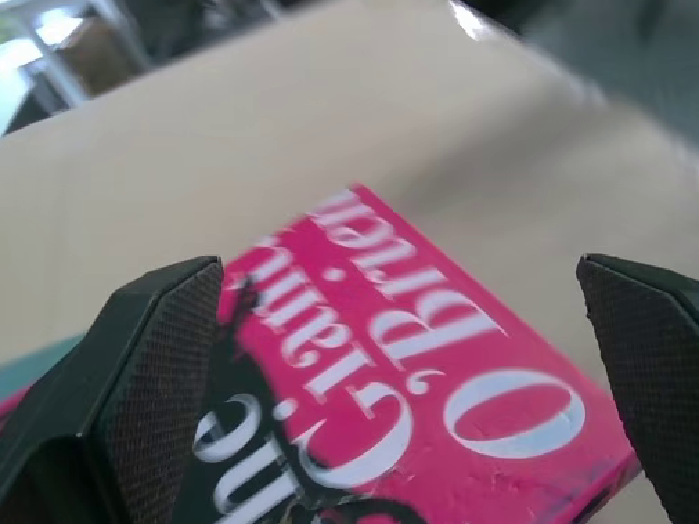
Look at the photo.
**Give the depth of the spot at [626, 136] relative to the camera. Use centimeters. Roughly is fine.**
34 centimeters

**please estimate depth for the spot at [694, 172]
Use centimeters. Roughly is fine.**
30 centimeters

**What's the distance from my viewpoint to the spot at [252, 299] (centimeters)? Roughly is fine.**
23 centimeters

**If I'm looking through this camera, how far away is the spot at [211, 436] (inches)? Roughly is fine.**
8 inches

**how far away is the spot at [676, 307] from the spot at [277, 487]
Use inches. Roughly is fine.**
5 inches

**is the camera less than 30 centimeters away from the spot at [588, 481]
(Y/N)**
Y

